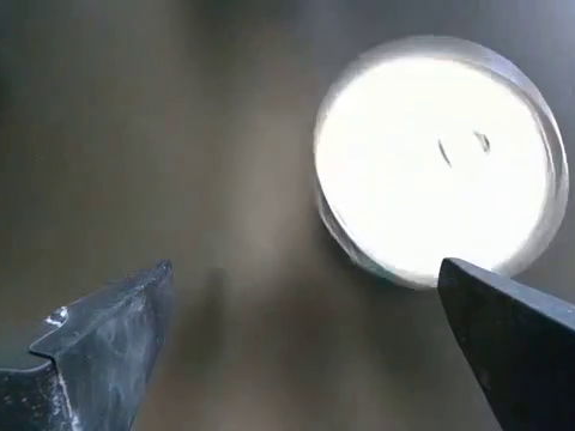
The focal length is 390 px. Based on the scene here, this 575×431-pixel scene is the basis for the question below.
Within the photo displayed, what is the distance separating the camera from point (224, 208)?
16.7 cm

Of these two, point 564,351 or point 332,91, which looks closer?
point 564,351

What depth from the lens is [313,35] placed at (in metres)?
0.18

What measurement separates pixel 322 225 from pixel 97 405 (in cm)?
11.3

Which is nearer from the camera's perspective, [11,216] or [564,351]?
[564,351]

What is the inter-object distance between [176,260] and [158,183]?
0.115 feet

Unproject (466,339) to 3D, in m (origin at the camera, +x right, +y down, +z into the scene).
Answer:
(0.044, 0.030, 0.096)

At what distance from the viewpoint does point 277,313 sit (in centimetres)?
15.9

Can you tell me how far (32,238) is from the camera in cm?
16.5

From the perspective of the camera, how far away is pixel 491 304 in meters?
0.09

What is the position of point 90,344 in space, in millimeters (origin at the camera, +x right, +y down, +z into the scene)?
(-34, 22, 66)

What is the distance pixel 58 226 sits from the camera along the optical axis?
166 millimetres

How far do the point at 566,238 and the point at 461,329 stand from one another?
0.334ft

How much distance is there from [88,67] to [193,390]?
0.506 feet

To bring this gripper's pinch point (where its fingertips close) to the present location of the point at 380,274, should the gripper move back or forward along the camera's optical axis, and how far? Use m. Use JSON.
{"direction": "forward", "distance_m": 0.051}

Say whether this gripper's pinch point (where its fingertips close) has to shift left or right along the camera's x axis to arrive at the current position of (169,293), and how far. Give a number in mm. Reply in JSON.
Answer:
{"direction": "left", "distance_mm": 40}

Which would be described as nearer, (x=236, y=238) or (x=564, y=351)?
(x=564, y=351)

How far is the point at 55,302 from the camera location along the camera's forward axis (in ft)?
0.52

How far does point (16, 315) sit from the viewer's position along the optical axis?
15.8 cm

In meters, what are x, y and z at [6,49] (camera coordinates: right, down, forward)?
(-0.137, -0.081, 0.185)

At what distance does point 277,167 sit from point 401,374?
9.9 centimetres

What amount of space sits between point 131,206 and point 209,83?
67 millimetres

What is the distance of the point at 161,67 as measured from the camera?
18.2cm

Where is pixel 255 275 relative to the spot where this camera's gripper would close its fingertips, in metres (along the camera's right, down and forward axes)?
(-0.021, 0.007, 0.052)

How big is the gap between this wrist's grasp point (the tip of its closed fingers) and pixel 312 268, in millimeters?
53
